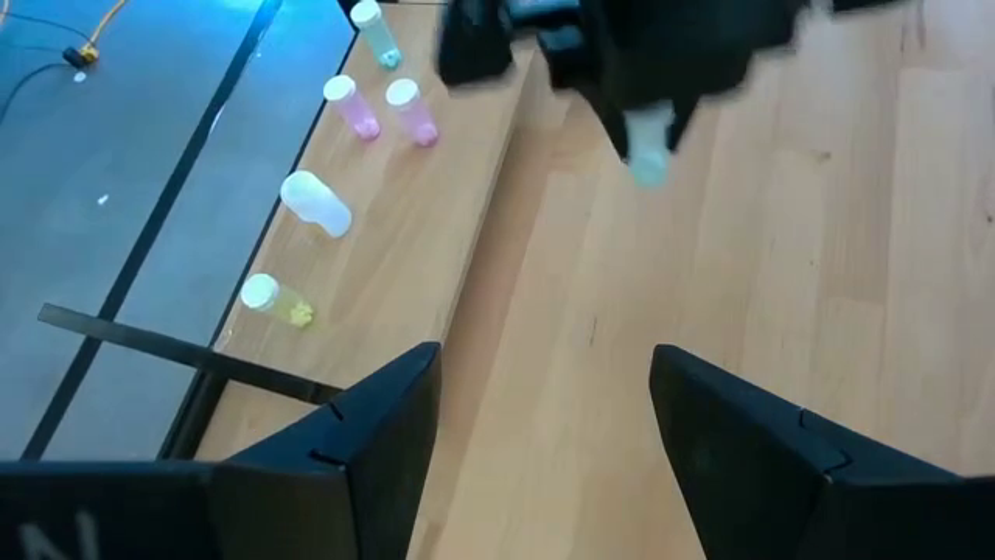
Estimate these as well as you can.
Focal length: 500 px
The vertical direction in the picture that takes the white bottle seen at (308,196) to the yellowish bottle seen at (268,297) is down.
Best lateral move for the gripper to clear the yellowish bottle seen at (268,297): right.
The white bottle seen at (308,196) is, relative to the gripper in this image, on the left.
